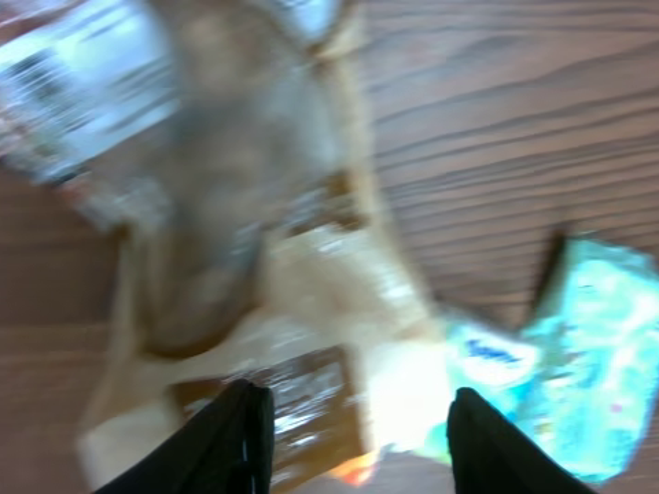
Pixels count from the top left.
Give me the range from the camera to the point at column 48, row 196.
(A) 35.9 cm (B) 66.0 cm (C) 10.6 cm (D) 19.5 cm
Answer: D
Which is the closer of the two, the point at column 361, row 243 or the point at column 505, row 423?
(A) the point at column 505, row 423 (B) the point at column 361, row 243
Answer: A
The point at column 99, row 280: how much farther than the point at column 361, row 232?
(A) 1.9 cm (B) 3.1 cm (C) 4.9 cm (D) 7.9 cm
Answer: B
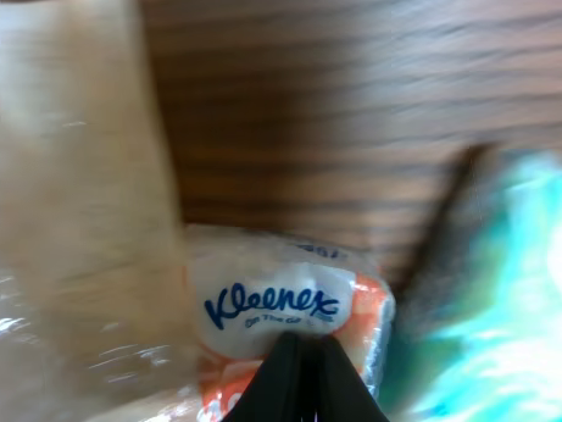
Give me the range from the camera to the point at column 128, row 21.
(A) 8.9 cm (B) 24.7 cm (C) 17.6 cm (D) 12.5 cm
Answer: A
